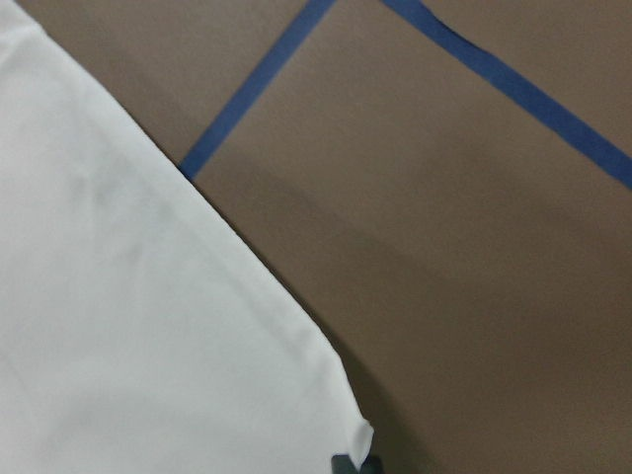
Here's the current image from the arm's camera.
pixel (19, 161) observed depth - 8.7 inches.
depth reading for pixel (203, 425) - 8.1 inches.
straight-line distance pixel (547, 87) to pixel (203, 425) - 8.1 inches.
